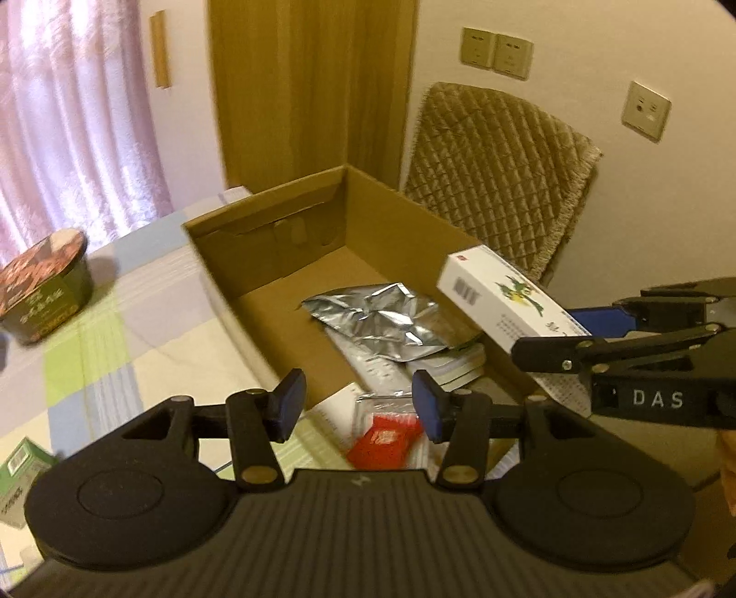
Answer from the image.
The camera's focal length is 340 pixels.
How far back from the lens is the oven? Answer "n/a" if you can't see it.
n/a
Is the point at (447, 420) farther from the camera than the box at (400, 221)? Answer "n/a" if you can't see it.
No
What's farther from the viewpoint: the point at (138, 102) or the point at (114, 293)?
The point at (138, 102)
